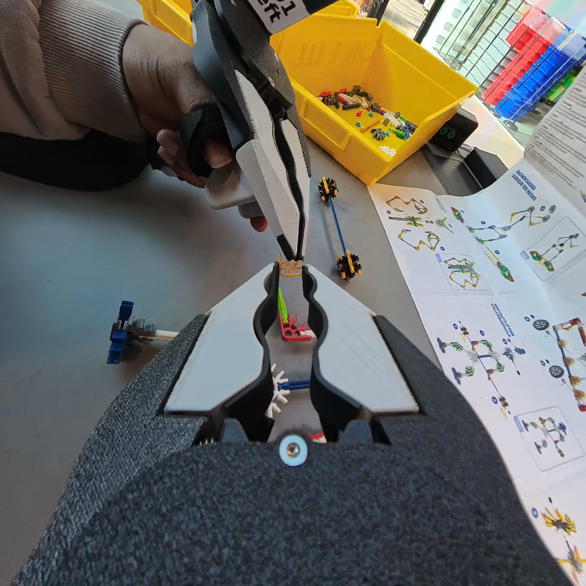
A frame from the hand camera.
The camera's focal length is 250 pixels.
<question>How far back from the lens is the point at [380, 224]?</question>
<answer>roughly 12.7in</answer>
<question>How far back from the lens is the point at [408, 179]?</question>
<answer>roughly 15.9in</answer>
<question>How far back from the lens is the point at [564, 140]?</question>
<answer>roughly 12.0in</answer>
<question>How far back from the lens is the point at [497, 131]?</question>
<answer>roughly 127.3in</answer>
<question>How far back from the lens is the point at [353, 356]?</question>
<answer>roughly 3.1in</answer>
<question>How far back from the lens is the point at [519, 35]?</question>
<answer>roughly 132.4in</answer>
